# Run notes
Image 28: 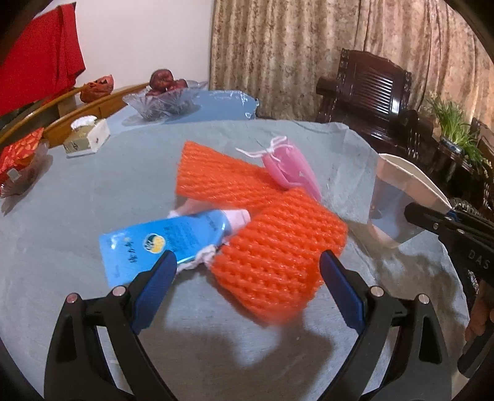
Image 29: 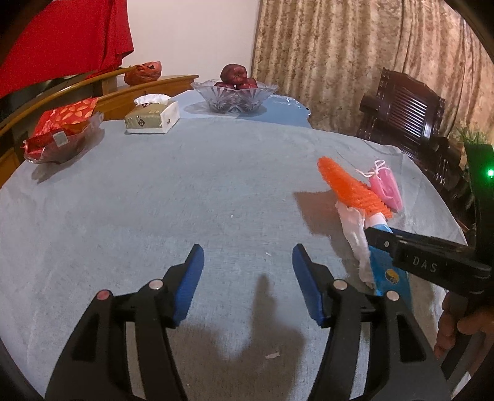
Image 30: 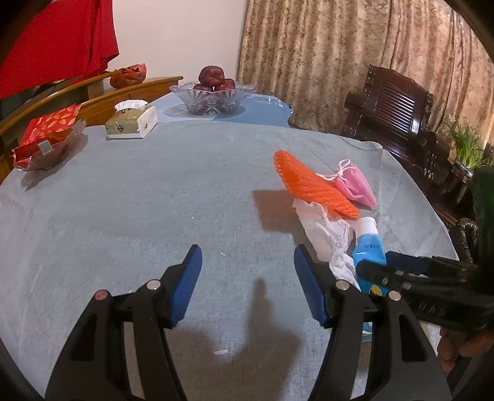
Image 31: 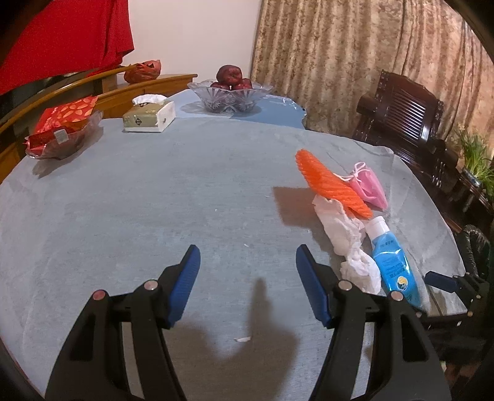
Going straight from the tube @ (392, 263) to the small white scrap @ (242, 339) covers 174 mm.
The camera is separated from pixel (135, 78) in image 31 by 862 mm.
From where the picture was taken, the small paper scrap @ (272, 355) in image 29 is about 103 mm away.
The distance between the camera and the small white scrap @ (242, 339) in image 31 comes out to 119 mm.
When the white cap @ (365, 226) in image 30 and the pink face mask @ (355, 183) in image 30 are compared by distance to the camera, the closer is the white cap.
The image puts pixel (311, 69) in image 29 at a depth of 1663 mm.
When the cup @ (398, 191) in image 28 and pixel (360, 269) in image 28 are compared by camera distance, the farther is pixel (360, 269) in image 28.
